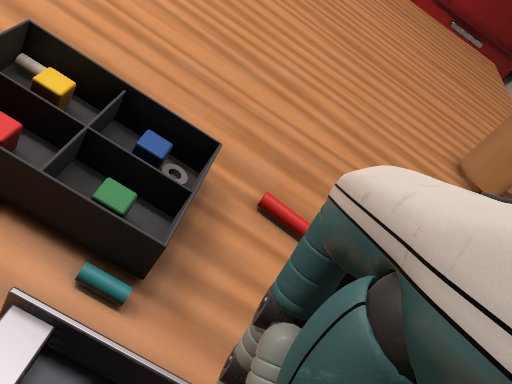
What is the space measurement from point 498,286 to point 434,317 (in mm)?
10

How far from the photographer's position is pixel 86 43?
0.571 m

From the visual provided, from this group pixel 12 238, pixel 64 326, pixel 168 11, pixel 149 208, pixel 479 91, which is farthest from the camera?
pixel 479 91

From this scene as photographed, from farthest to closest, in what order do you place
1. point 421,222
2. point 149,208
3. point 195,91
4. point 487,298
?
point 195,91
point 149,208
point 421,222
point 487,298

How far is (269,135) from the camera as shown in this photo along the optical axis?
65.3cm

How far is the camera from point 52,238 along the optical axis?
1.251 ft

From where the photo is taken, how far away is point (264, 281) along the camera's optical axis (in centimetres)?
47.2

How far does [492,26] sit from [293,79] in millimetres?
2126

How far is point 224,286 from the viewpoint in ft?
1.448

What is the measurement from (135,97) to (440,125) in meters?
0.773

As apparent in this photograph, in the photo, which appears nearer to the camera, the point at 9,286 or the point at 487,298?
the point at 487,298

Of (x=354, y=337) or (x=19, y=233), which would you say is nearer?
(x=354, y=337)

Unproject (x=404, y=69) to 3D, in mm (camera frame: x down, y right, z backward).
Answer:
(-299, 363, -1183)

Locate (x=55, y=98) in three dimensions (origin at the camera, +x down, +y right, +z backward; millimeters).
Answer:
(-86, -184, -445)

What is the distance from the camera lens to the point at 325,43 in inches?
39.62

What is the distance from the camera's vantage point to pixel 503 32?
8.137ft

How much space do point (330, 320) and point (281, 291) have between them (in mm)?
60

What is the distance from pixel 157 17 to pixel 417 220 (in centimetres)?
68.6

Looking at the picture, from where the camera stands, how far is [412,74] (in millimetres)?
1192

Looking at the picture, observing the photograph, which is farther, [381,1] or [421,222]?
[381,1]

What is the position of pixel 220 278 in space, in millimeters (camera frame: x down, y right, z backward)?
(79, -33, -445)

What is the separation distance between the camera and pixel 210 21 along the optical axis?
0.786 meters

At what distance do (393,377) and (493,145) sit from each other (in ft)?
2.941
